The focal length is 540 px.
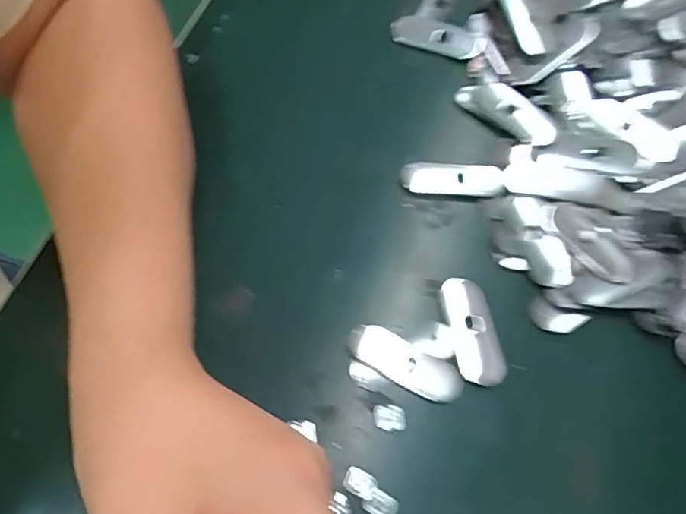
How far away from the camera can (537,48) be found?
31.6 centimetres

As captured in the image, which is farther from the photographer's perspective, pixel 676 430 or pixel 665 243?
pixel 665 243

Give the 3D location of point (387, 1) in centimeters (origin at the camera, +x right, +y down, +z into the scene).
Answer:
(2.7, -16.0, 35.0)

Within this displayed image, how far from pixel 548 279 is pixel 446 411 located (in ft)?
0.277

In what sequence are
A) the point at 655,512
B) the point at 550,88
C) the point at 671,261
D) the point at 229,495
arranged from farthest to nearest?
the point at 550,88
the point at 671,261
the point at 655,512
the point at 229,495

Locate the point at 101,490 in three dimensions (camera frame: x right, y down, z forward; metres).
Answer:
(-0.067, 0.065, 0.143)

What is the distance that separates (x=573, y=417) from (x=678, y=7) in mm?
234

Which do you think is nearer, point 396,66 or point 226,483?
point 226,483

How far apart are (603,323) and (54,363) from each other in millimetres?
307

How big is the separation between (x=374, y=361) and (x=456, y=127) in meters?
0.143

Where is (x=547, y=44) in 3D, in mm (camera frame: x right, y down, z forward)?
(112, -117, 314)

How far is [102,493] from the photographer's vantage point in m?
0.143

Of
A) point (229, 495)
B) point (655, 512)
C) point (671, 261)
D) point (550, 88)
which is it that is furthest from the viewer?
point (550, 88)

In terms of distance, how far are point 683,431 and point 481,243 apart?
121 millimetres

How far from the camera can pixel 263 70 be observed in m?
0.332

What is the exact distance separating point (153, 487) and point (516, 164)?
24.0 cm

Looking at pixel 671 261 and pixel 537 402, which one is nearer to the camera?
pixel 537 402

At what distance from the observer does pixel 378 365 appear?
24.9 cm

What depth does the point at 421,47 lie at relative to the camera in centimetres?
33.2

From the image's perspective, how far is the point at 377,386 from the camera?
24.6cm

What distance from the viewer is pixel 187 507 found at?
0.141 m

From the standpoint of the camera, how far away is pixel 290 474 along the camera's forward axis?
14.7cm

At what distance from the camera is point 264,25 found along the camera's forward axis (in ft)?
1.123
